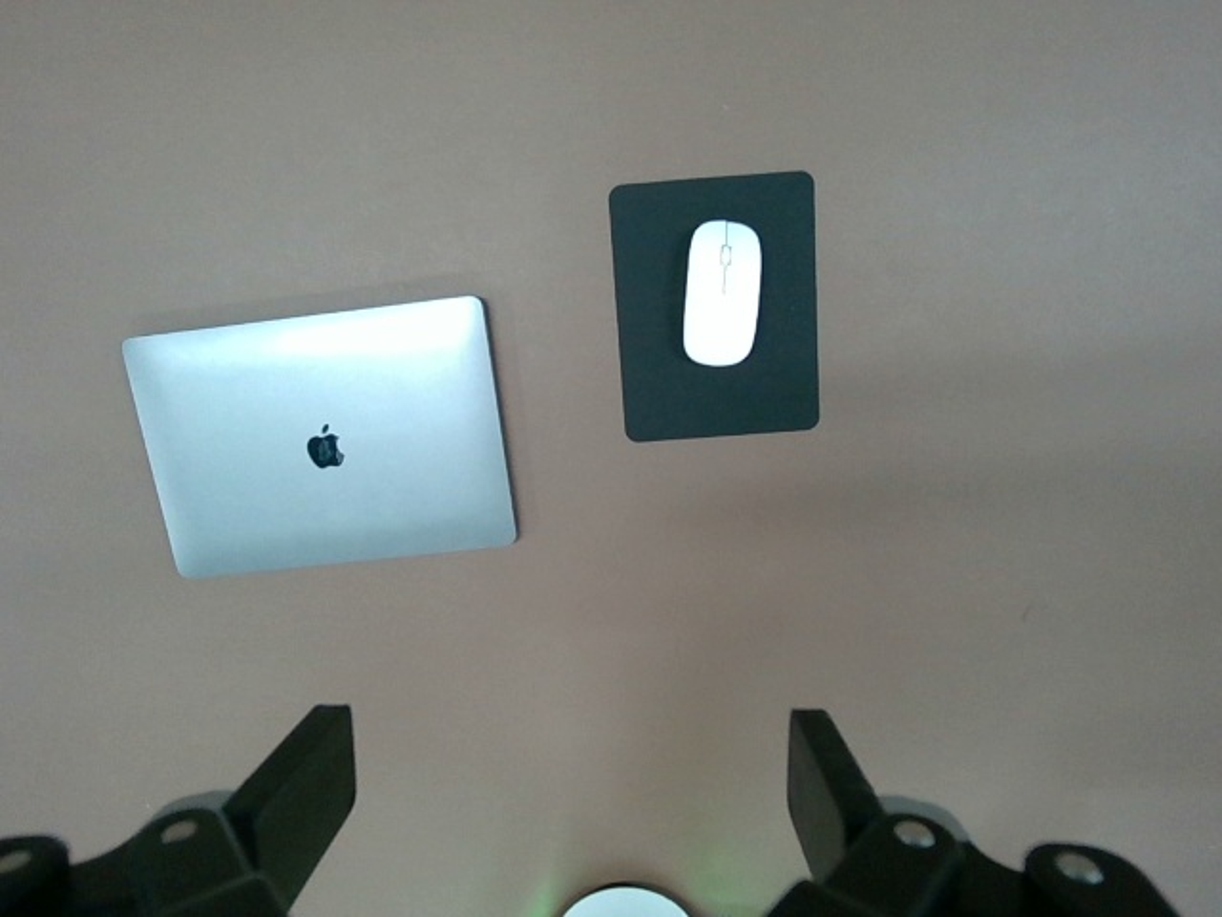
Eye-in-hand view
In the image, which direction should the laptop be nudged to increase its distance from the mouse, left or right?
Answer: left
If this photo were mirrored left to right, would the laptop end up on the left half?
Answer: no
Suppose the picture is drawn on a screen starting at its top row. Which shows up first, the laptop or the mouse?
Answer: the mouse
